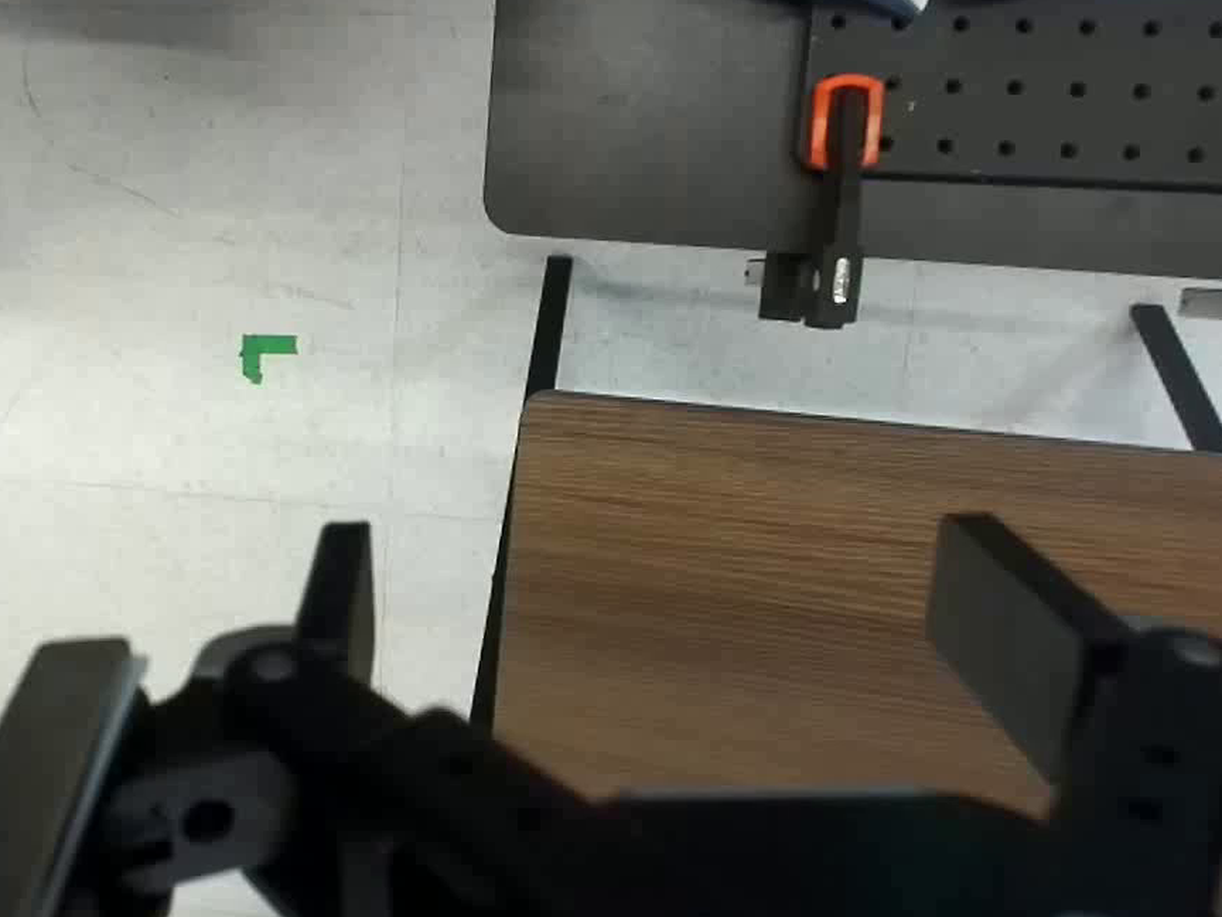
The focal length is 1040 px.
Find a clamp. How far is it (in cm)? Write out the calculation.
Location: (806, 285)
Edge pixels: (805, 323), (839, 75)
Size in the image = sqrt((839 - 805)^2 + (323 - 75)^2) = 250 px
Physical size ≈ 10.9 cm
Distance from the camera = focal length * physical size / size in the image = 1040 * 10.9 / 250 = 45.3 cm
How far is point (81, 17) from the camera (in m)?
1.34
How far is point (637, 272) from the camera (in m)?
1.24
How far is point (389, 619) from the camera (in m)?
1.41
